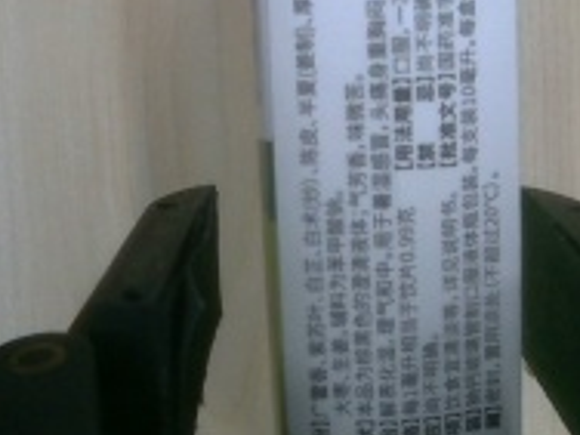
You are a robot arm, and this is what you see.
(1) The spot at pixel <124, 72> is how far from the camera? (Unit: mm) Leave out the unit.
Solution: 159
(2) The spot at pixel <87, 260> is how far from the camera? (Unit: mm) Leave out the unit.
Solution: 166
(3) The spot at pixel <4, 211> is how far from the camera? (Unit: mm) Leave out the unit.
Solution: 162
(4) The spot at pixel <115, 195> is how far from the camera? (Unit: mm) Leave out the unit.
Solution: 164
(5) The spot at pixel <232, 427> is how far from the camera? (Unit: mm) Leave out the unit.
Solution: 175
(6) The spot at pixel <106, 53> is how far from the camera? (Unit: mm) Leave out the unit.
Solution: 158
